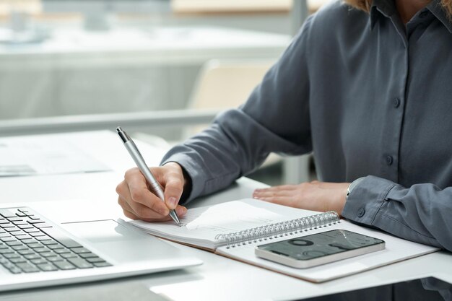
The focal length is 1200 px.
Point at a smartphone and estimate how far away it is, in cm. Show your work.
Location: (319, 248)
Edges: (255, 254), (384, 242)
Apparent size = sqrt((384 - 255)^2 + (254 - 242)^2) = 130 px
Real size: about 13.5 cm
Depth = focal length * real size / apparent size = 1200 * 13.5 / 130 = 124.6 cm
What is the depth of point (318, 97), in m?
1.698
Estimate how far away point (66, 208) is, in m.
1.475
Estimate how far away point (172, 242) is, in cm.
134.4
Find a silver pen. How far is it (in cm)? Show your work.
Location: (144, 169)
Edges: (118, 127), (180, 224)
Apparent size = sqrt((180 - 118)^2 + (224 - 127)^2) = 115 px
Real size: about 13.8 cm
Depth = focal length * real size / apparent size = 1200 * 13.8 / 115 = 144.0 cm
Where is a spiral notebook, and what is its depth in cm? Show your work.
Location: (275, 227)
Edges: (132, 222), (433, 250)
Apparent size = sqrt((433 - 132)^2 + (250 - 222)^2) = 302 px
Real size: about 33.6 cm
Depth = focal length * real size / apparent size = 1200 * 33.6 / 302 = 133.5 cm
